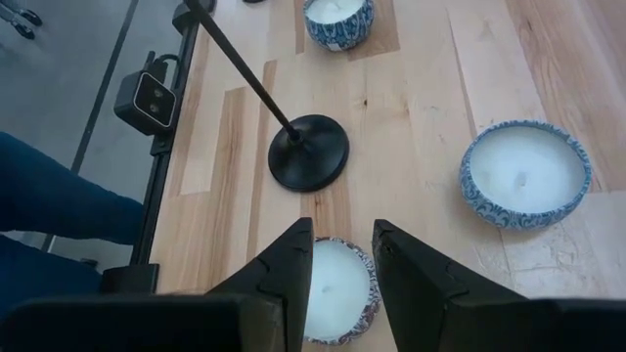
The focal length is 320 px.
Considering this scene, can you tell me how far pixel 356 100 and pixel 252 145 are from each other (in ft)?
0.332

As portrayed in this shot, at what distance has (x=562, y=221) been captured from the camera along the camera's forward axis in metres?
0.189

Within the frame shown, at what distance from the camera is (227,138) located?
30.6 cm

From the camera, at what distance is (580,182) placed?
16.4 centimetres

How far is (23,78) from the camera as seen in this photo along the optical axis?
2.288m

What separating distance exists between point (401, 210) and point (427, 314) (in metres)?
0.162

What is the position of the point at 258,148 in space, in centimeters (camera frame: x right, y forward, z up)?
(-4.9, 28.8, 2.6)

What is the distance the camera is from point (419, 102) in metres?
0.253

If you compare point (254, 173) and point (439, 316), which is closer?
point (439, 316)

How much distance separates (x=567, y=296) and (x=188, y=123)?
340 millimetres

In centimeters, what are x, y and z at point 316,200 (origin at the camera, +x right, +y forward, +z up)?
(0.3, 24.9, -1.9)

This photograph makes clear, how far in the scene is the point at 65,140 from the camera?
1813 mm

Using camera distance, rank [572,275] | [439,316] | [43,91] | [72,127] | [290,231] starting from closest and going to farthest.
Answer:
[439,316]
[290,231]
[572,275]
[72,127]
[43,91]

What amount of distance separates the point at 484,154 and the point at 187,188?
9.74 inches

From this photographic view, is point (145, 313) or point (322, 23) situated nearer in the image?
point (145, 313)

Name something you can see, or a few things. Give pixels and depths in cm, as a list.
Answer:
- candle [336, 284]: 18.7 cm
- holder [308, 152]: 25.1 cm

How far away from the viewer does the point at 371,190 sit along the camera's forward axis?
0.780 ft

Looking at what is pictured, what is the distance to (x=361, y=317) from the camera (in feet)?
0.577
